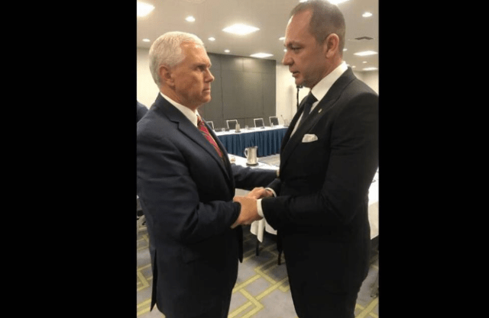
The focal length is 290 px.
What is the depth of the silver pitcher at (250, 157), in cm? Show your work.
Opposite edges: (250, 146), (251, 166)
Actual size ≈ 25.1 cm
Size in the image = √((251 - 250)² + (166 - 146)²) = 20 px
Distance = focal length · actual size / size in the image = 290 · 25.1 / 20 = 363.9 cm
